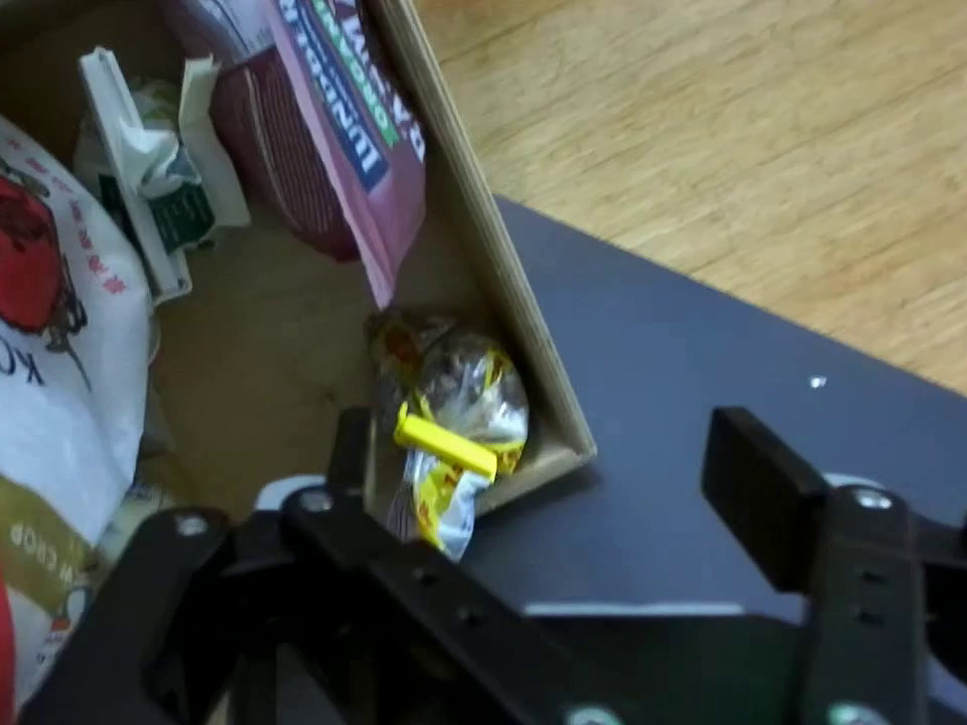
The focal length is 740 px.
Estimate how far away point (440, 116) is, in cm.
32.5
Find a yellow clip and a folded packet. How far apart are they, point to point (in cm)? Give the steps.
Yellow clip: pixel (446, 444), depth ≈ 36.9 cm
Folded packet: pixel (182, 214), depth ≈ 30.7 cm
Gap in the image plane ≈ 15.3 cm
Depth gap = 36.9 - 30.7 = 6.2 cm
Distance = sqrt(gap in the image plane^2 + depth gap^2) = sqrt(15.3^2 + 6.2^2) = 16.5 cm
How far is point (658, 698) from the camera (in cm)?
8.1
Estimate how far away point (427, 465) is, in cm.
36.7
